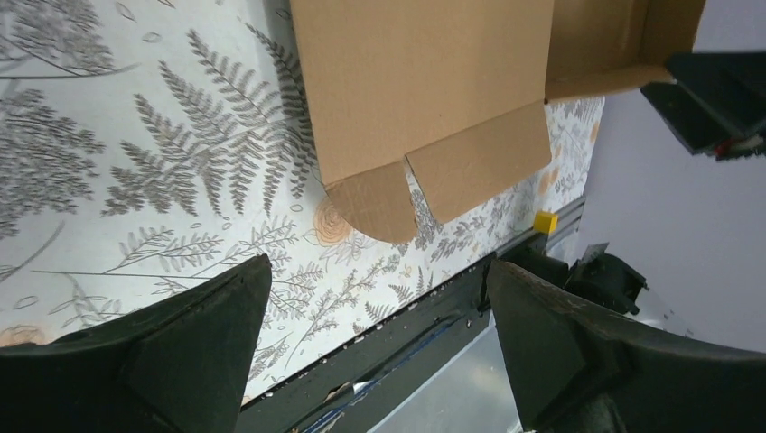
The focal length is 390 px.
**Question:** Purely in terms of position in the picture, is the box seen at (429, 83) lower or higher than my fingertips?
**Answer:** higher

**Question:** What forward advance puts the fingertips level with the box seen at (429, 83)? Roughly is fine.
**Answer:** 15cm

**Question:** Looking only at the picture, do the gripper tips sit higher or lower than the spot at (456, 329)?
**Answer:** higher

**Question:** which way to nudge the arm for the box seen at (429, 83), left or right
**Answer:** right

